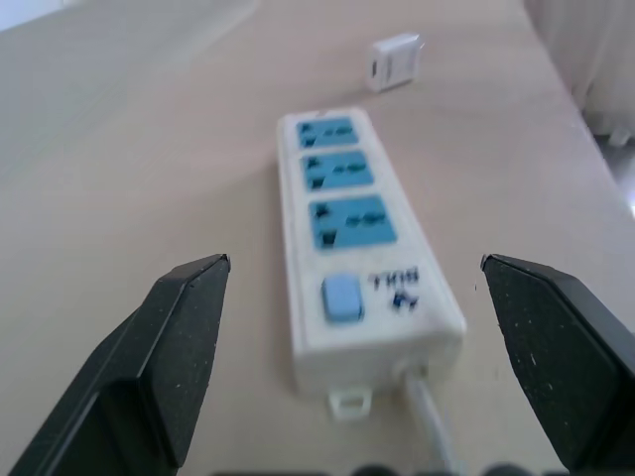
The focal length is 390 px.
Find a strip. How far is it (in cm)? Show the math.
Pixel: (349, 233)
Opposite edges: (284, 255), (428, 243)
Size in pixels = sqrt((428 - 284)^2 + (255 - 243)^2) = 144 px
Physical size ≈ 5.5 cm
Distance = focal length * physical size / size in pixels = 390 * 5.5 / 144 = 14.9 cm
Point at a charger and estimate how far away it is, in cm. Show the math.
Pixel: (394, 61)
Opposite edges: (394, 37), (394, 86)
Size in pixels = 86 - 37 = 49 px
Physical size ≈ 3.6 cm
Distance = focal length * physical size / size in pixels = 390 * 3.6 / 49 = 28.7 cm
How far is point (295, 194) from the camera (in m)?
0.179
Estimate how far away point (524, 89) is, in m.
0.310
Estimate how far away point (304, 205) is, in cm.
17.3
